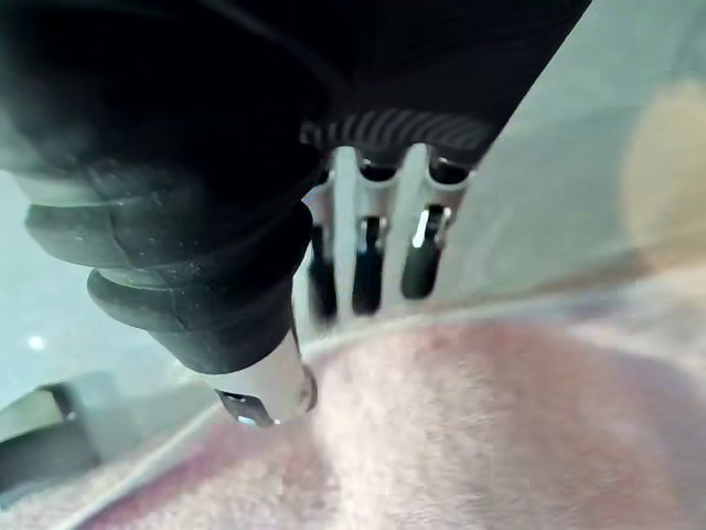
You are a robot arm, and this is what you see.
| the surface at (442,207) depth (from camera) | 147 millimetres |
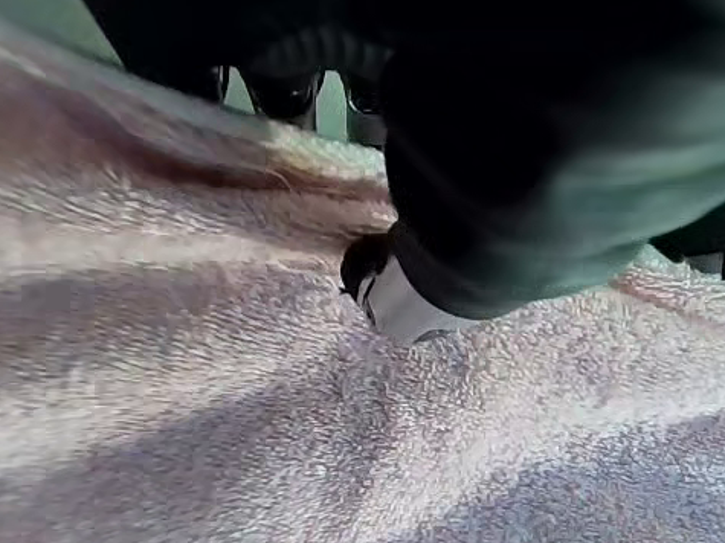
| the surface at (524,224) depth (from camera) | 62 millimetres |
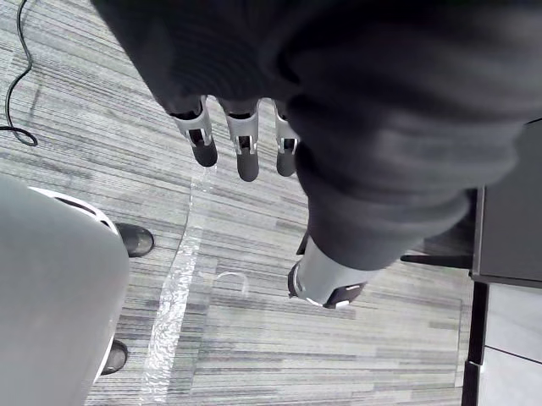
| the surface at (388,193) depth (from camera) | 58 millimetres |
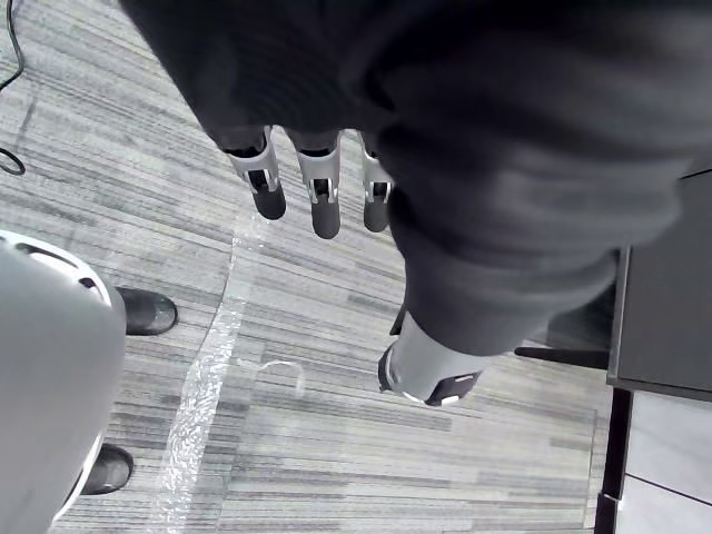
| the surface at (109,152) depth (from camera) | 531 millimetres |
